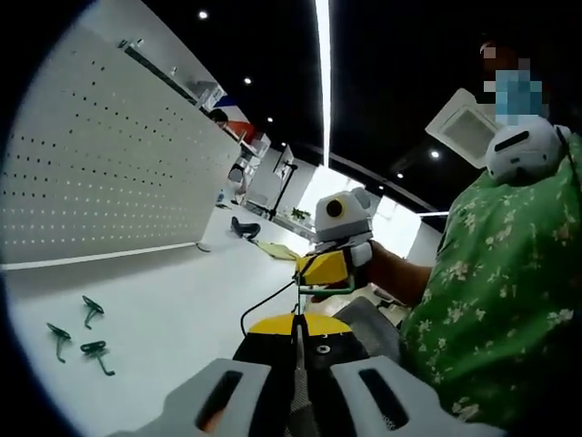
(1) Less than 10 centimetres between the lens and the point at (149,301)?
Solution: no
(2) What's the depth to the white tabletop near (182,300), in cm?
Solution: about 31.4 centimetres
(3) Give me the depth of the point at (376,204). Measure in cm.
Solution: about 540.3 centimetres
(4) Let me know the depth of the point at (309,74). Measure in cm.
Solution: about 233.3 centimetres
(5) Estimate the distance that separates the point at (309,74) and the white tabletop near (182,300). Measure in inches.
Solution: about 126.7 inches
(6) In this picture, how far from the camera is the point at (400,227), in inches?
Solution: about 202.3 inches
